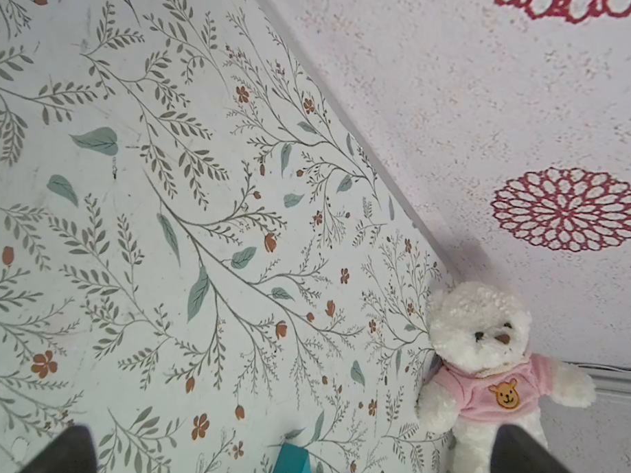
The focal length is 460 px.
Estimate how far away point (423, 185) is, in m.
0.64
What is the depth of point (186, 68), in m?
0.38
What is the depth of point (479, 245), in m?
0.71
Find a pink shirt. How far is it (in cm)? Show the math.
Location: (494, 398)
Edge pixels: (453, 395), (550, 385)
Size in pixels = √((550 − 453)² + (395 − 385)²) = 98 px
Physical size ≈ 13.1 cm
Distance = focal length × physical size ÷ size in pixels = 460 × 13.1 ÷ 98 = 61.5 cm
